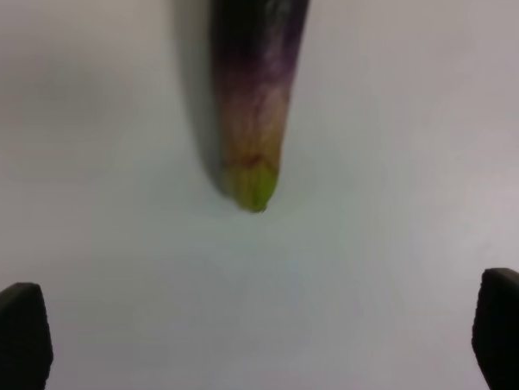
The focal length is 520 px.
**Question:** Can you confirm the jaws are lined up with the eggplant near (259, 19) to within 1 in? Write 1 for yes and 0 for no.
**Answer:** 0

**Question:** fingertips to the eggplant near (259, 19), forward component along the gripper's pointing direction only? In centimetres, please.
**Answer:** 12.0 cm

